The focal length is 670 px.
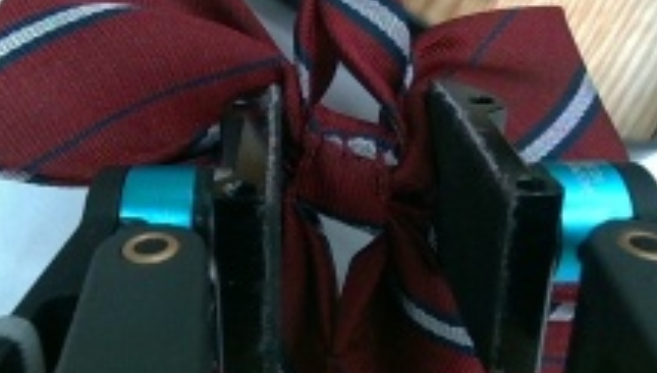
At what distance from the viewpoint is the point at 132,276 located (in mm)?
62

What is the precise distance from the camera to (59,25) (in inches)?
3.62

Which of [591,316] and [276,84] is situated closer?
[591,316]

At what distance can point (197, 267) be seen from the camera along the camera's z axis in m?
0.064

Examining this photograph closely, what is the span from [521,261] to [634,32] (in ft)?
0.396

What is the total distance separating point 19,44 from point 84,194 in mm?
73

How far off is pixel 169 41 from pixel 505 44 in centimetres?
5.4

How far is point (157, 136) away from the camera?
94 millimetres

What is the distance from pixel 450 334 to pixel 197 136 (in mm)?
44

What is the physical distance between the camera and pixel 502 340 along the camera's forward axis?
3.01 inches

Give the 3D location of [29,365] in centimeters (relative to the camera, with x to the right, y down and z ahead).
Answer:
(-2.8, 1.7, 6.2)

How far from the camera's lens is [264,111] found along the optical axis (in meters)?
0.089

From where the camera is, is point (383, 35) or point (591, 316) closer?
point (591, 316)

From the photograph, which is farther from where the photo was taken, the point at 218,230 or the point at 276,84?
the point at 276,84

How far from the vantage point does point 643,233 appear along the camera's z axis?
7.1 centimetres

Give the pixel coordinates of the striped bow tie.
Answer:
(96, 77)

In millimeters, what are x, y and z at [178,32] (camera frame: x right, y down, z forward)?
(-21, -22, 92)

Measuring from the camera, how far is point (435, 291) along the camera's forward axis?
3.58 inches
